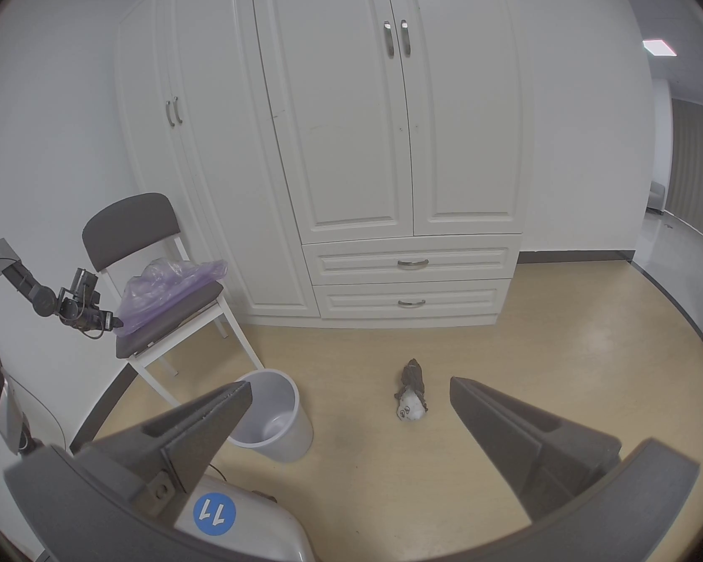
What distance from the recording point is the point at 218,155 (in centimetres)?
61.8

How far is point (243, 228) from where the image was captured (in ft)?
2.538

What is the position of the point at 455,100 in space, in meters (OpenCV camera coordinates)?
(0.293, -0.496, 0.456)

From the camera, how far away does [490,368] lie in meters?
0.717

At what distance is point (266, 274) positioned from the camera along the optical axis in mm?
888

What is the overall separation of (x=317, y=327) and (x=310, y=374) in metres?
0.256

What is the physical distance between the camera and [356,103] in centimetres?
50.1

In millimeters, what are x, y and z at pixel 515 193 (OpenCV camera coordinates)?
(528, -277, 567)

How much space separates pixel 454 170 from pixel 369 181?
260mm

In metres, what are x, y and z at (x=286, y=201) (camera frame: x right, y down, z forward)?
(-0.222, -0.270, 0.696)

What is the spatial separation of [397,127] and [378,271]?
18.97 inches

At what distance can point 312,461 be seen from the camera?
538mm

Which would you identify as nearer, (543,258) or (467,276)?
(467,276)

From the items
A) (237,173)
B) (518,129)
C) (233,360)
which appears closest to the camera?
(518,129)

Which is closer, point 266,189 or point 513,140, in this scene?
point 513,140

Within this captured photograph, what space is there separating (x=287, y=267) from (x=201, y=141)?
1.928 feet

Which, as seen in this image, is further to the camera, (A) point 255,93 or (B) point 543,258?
(B) point 543,258

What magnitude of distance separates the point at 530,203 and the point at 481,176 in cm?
86.4

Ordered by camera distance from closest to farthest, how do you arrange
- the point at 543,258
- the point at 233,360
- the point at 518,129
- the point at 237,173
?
the point at 518,129, the point at 237,173, the point at 233,360, the point at 543,258

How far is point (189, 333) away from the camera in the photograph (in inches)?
22.13

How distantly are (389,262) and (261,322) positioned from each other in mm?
741

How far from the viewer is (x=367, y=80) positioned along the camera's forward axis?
459mm

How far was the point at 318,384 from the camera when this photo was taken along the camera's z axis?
2.560 ft
